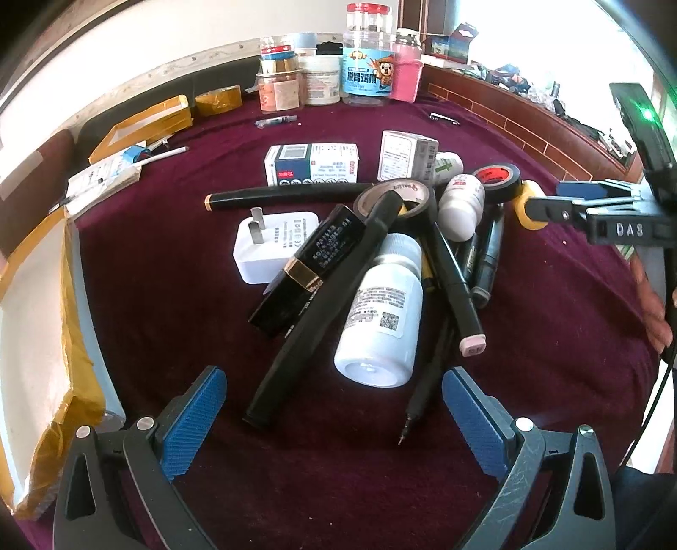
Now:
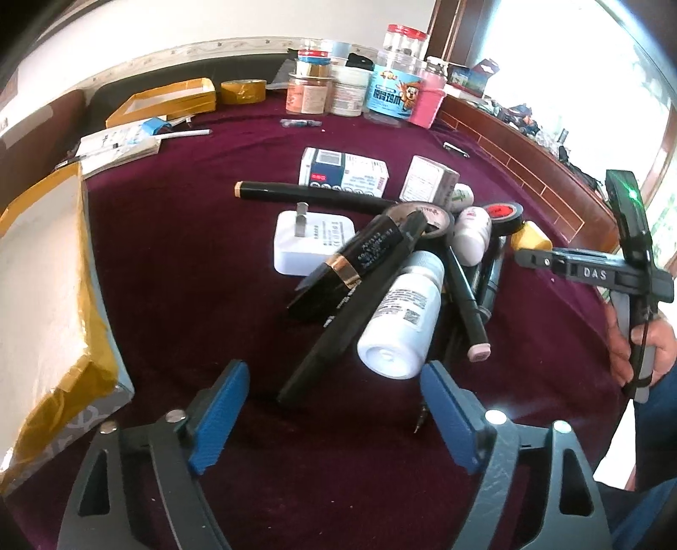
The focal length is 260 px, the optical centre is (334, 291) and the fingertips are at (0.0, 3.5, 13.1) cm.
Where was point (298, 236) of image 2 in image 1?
[257, 243]
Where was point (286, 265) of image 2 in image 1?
[251, 275]
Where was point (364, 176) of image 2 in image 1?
[332, 163]
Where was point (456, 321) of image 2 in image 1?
[447, 310]
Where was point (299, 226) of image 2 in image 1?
[255, 233]
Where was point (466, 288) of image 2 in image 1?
[455, 270]
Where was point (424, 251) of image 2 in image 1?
[398, 233]
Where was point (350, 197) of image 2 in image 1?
[323, 189]
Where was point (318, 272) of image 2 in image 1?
[277, 279]
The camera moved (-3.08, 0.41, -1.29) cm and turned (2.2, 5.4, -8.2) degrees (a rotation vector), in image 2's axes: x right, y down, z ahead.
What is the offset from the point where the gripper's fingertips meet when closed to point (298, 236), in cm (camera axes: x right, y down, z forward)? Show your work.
In image 1: (257, 243)
Lens distortion: small
Corrected for the turn = (257, 243) rotated by (-2.2, -5.4, 8.2) degrees = (237, 239)
Disparity in x = 237 − 298 = -61 px
Pixels from centre = 237 − 334 = -97 px
Depth = (focal length × move right − pixels from centre × move ahead) / disparity = (260 × (-3.08) − (-97) × (-1.29)) / (-61) = (-800.8 − 125.13) / (-61) = -925.93 / (-61) = 15.2 cm
Right of the camera = (x − centre x) × depth / focal length = (298 − 334) × 15.2 / 260 = -2.1 cm
Down from the camera = (y − centre y) × depth / focal length = (236 − 291) × 15.2 / 260 = -3.2 cm
From the fingertips = (right, down, depth) − fingertips = (-2.1, -3.2, 15.2) − (0.0, 3.5, 13.1) = (-2.1, -6.7, 2.1) cm
Between the fingers? no
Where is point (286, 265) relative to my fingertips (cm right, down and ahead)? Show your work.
In image 1: (251, 275)
Lens distortion: small
Corrected for the turn = (251, 275) rotated by (-2.2, -5.4, 8.2) degrees = (226, 271)
Disparity in x = 226 − 286 = -60 px
Pixels from centre = 226 − 334 = -108 px
Depth = (focal length × move right − pixels from centre × move ahead) / disparity = (260 × (-3.08) − (-108) × (-1.29)) / (-60) = (-800.8 − 139.32) / (-60) = -940.12 / (-60) = 15.7 cm
Right of the camera = (x − centre x) × depth / focal length = (286 − 334) × 15.7 / 260 = -2.9 cm
Down from the camera = (y − centre y) × depth / focal length = (265 − 291) × 15.7 / 260 = -1.6 cm
From the fingertips = (right, down, depth) − fingertips = (-2.9, -1.6, 15.7) − (0.0, 3.5, 13.1) = (-2.9, -5.1, 2.6) cm
Between the fingers? no
